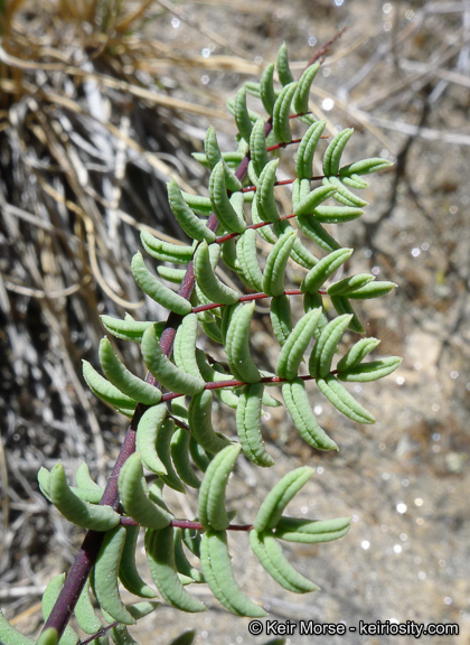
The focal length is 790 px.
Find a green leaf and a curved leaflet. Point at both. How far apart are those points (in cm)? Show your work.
Green leaf: pixel (311, 530), depth ~ 10.4 cm
Curved leaflet: pixel (111, 576), depth ~ 10.7 cm
Offset in the image plane ~ 2.8 cm
Depth offset = 10.7 - 10.4 = 0.3 cm
Distance = sqrt(offset in the image plane**2 + depth offset**2) = sqrt(2.8**2 + 0.3**2) = 2.8 cm
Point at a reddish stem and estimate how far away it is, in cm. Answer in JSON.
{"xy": [128, 446], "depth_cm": 11.4}
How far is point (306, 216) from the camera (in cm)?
12.6
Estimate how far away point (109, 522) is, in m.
0.11
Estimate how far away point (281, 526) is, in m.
0.11
